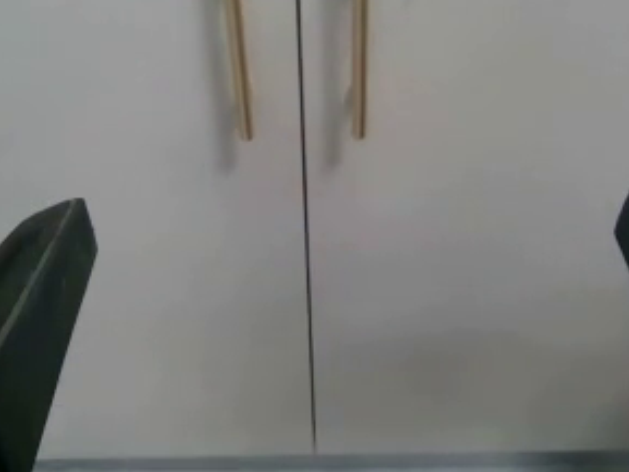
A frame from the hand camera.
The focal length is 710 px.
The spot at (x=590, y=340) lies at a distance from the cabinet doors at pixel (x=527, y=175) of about 19.9 cm.
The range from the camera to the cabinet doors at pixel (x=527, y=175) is 49.8 cm.
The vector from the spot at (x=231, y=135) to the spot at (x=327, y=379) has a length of 26.4 cm.
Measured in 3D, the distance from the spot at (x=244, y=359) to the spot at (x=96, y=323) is 12.8 cm.
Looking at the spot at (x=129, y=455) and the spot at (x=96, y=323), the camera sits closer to the spot at (x=96, y=323).
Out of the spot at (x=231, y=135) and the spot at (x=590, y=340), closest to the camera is the spot at (x=231, y=135).
